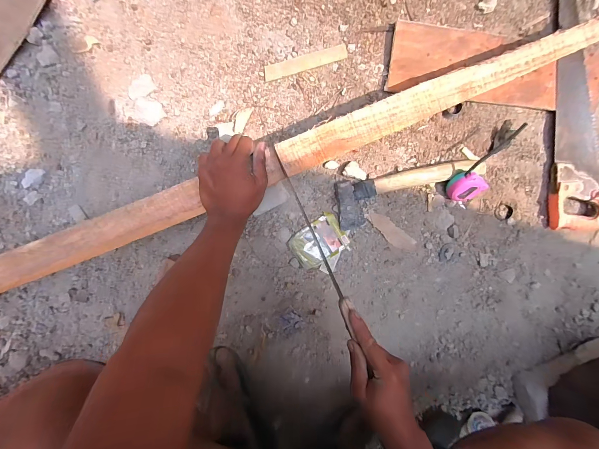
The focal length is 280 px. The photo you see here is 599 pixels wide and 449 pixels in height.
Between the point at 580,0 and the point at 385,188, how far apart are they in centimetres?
55.8

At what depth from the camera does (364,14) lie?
54.1 cm

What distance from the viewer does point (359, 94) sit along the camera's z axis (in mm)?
561

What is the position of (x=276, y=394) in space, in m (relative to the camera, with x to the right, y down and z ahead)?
(-0.051, 0.385, 0.638)

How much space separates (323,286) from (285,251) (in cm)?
11.2

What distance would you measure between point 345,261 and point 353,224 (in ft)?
0.277

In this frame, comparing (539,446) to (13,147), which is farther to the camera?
(13,147)

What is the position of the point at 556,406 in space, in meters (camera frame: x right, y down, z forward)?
(0.555, 0.393, 0.607)

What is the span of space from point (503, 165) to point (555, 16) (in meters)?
0.302

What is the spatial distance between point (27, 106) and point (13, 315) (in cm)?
40.9

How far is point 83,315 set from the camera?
58.2 centimetres

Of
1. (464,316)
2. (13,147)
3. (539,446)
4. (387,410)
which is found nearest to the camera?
(387,410)

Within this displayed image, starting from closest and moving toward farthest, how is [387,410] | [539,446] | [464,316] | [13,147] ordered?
[387,410] → [539,446] → [13,147] → [464,316]

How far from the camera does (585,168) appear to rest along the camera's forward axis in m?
0.612

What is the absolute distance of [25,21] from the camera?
479 millimetres

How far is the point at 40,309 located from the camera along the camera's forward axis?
0.573 meters

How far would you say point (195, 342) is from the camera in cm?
25.7

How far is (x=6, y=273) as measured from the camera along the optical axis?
0.456 metres

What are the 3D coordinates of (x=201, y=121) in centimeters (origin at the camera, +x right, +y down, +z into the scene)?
(-18.7, -19.7, 53.8)

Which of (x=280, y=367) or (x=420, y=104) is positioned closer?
(x=420, y=104)

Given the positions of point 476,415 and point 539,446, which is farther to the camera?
point 476,415

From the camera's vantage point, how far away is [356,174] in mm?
568

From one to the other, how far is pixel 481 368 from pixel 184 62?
0.931 meters
